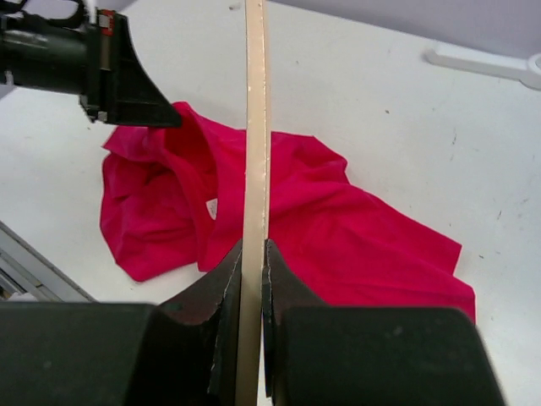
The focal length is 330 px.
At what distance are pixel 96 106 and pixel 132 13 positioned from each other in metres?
0.66

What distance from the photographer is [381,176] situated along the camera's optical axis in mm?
480

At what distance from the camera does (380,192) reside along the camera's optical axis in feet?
1.53

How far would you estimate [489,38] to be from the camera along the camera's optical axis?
584 mm

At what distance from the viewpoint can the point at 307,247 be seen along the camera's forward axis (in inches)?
16.03

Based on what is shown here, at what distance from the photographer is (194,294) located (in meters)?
0.08

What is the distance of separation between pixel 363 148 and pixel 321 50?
0.26 m

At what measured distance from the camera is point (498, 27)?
0.57 meters

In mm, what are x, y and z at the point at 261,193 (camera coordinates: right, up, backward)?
(-3, 5, -106)

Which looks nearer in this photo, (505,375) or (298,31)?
(505,375)

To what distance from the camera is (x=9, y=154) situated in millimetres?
596

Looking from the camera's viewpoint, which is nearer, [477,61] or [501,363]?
[501,363]

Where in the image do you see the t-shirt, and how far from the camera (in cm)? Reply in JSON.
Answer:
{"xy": [338, 228], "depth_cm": 40.2}

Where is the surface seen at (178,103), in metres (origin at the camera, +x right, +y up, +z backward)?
(-0.108, 0.123, -0.389)

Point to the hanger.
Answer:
[254, 127]

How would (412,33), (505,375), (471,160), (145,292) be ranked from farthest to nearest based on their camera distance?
(412,33), (471,160), (145,292), (505,375)

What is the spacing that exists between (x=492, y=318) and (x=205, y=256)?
332mm

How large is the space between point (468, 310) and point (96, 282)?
458 mm

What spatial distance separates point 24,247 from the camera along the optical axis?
1.628 ft
